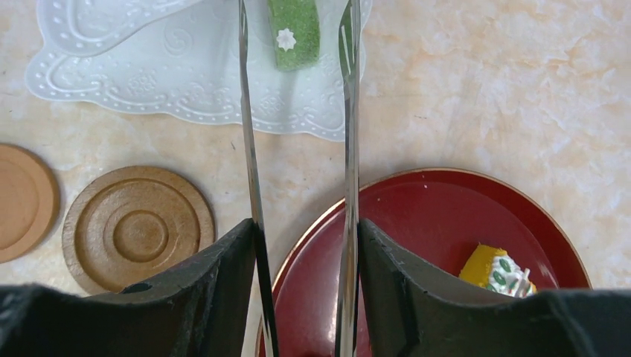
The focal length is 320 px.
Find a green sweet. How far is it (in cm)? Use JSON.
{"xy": [293, 29], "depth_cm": 23.5}
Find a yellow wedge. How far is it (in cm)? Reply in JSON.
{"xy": [495, 271], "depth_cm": 25.8}
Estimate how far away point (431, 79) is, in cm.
30.1
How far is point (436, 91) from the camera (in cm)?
30.1
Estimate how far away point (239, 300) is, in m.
0.110
